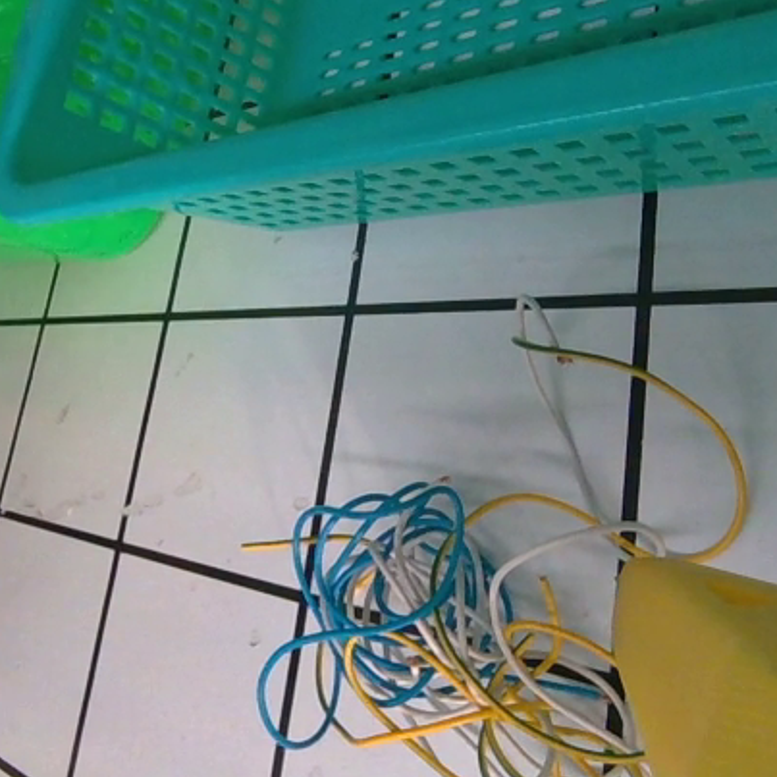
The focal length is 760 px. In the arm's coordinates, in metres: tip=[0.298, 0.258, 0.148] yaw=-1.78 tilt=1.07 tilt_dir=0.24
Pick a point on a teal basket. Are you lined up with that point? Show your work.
Teal basket: at (473, 143)
Spot straight below the gripper: (605, 637)
Gap right in the image: about 0.019 m (as if seen from straight overhead; perspective puts the point's pixel left of the landing spot)
Gap up in the image: about 0.077 m
Image right, in the arm's axes = (cos(yaw), sin(yaw)) = (cos(-1.78), sin(-1.78)) = (-0.208, -0.978)
Image up, in the arm's axes = (-sin(yaw), cos(yaw)) = (0.978, -0.208)
Move = gap right * image right + gap up * image up = 0.019 * (-0.208, -0.978) + 0.077 * (0.978, -0.208) = (0.071, -0.035) m
Goal = tip + move = (0.298, 0.258) + (0.071, -0.035) = (0.369, 0.223) m
Length of the move = sqrt(0.071^2 + (-0.035)^2) = 0.079 m
Lined up (within 0.02 m)? 0.079 >= 0.02, so no
